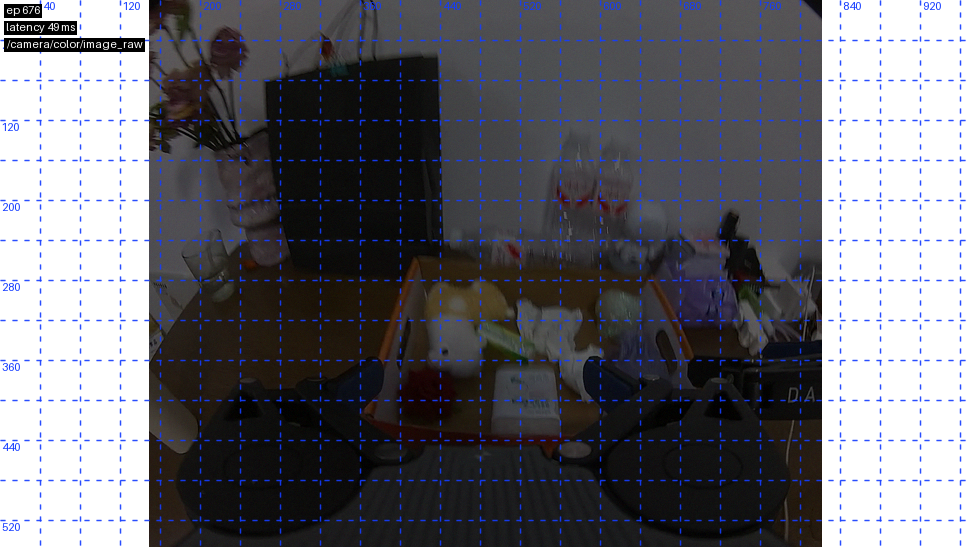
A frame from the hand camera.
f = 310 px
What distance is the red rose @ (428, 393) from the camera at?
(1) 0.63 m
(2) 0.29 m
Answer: 2
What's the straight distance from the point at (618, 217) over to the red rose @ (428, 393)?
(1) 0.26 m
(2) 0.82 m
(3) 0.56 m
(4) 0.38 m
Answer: 4
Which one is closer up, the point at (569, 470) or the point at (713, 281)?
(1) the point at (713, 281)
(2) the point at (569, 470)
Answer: 2
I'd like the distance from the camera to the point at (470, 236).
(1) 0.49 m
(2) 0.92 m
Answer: 1
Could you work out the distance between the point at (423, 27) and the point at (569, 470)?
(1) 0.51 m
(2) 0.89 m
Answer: 1
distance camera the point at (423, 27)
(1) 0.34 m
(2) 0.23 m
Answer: 1
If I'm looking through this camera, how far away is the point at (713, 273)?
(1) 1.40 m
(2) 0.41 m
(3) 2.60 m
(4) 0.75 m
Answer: 2
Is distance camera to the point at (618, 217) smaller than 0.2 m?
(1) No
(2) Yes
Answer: 1
